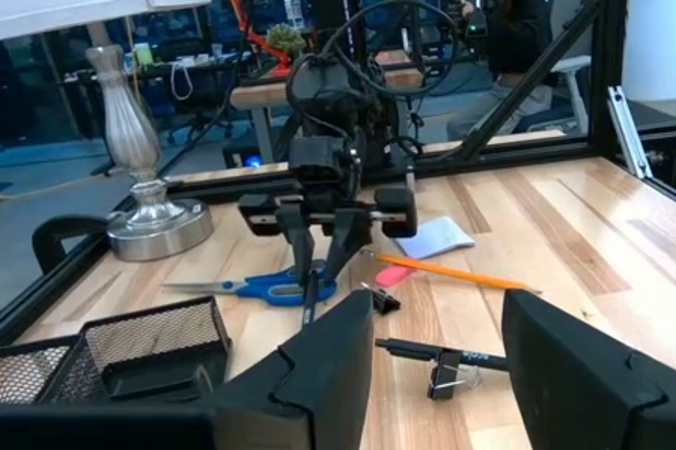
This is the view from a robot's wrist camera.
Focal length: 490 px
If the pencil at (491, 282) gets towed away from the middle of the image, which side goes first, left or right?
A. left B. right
B.

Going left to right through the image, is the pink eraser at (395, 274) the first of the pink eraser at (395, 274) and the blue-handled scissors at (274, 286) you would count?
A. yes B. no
B.

